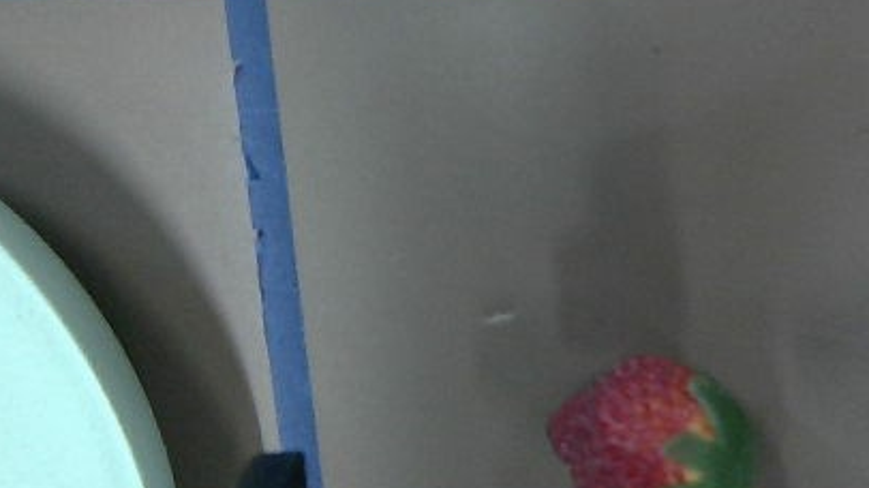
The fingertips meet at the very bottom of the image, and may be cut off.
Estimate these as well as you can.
Distance from the end of the fingers to the strawberry at (651, 439), please. (in centimeters) Answer: 1.0
How far to the left or right of where the gripper is pointing is the plate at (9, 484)? (in centimeters) Answer: left 13.8
According to the camera on the gripper, do we move up or down to point at the plate? Answer: down
Along the gripper's forward direction, how far do the fingertips have left to the plate? (in centimeters) Answer: 7.3
